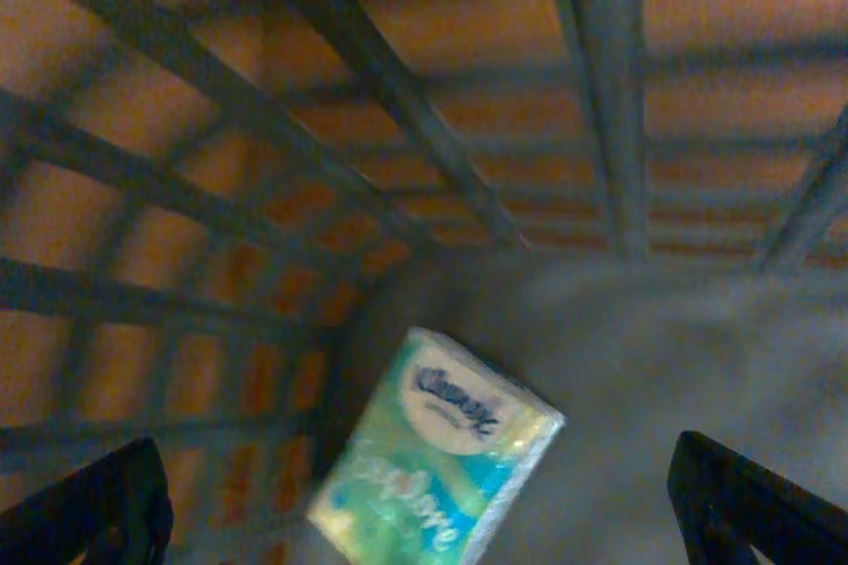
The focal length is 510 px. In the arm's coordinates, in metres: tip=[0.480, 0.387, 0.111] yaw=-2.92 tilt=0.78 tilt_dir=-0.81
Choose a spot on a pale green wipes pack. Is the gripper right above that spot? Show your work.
Pale green wipes pack: at (456, 429)
Going straight down, the gripper lands at: (506, 437)
Offset right in the image ≈ -0.014 m
Offset up in the image ≈ 0.002 m
Image right, in the arm's axes = (cos(yaw), sin(yaw)) = (cos(-2.92), sin(-2.92)) = (-0.976, -0.220)
Image up, in the arm's axes = (-sin(yaw), cos(yaw)) = (0.220, -0.976)
Move = offset right * image right + offset up * image up = -0.014 * (-0.976, -0.220) + 0.002 * (0.220, -0.976) = (0.014, 0.001) m
New position = tip + move = (0.480, 0.387) + (0.014, 0.001) = (0.494, 0.388) m
Length of the move = sqrt(0.014^2 + 0.001^2) = 0.014 m
Lined up (within 0.02 m)? 0.014 < 0.02, so yes
